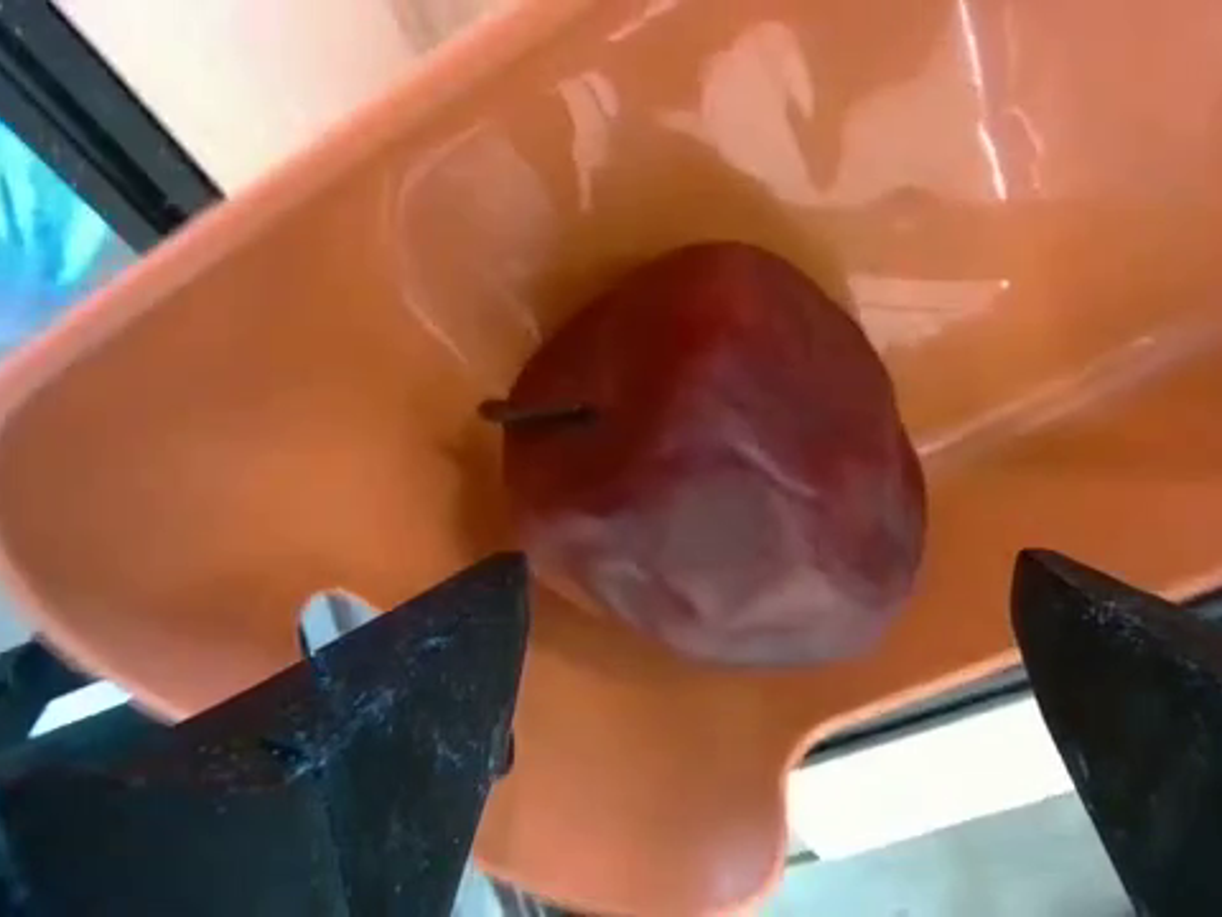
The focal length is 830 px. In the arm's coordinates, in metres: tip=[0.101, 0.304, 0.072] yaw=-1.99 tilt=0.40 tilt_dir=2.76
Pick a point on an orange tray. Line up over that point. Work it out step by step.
Orange tray: pixel (235, 436)
Going straight down, the gripper lands at: (783, 495)
Error right in the picture ≈ -0.076 m
Error up in the picture ≈ 0.012 m
Picture right, in the arm's axes = (cos(yaw), sin(yaw)) = (cos(-1.99), sin(-1.99)) = (-0.407, -0.913)
Picture up, in the arm's axes = (-sin(yaw), cos(yaw)) = (0.913, -0.407)
Move = error right × picture right + error up × picture up = -0.076 × (-0.407, -0.913) + 0.012 × (0.913, -0.407) = (0.042, 0.065) m
Goal = tip + move = (0.101, 0.304) + (0.042, 0.065) = (0.143, 0.369) m
Length of the move = √(0.042² + 0.065²) = 0.077 m
Lined up before the move (within 0.02 m)? 0.077 ≥ 0.02, so no
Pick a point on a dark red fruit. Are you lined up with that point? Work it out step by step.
Dark red fruit: pixel (716, 457)
Going straight down, the gripper lands at: (783, 495)
Error right in the picture ≈ -0.009 m
Error up in the picture ≈ 0.006 m
Picture right, in the arm's axes = (cos(yaw), sin(yaw)) = (cos(-1.99), sin(-1.99)) = (-0.407, -0.913)
Picture up, in the arm's axes = (-sin(yaw), cos(yaw)) = (0.913, -0.407)
Move = error right × picture right + error up × picture up = -0.009 × (-0.407, -0.913) + 0.006 × (0.913, -0.407) = (0.009, 0.006) m
Goal = tip + move = (0.101, 0.304) + (0.009, 0.006) = (0.110, 0.310) m
Length of the move = √(0.009² + 0.006²) = 0.011 m
Lined up (within 0.02 m)? 0.011 < 0.02, so yes
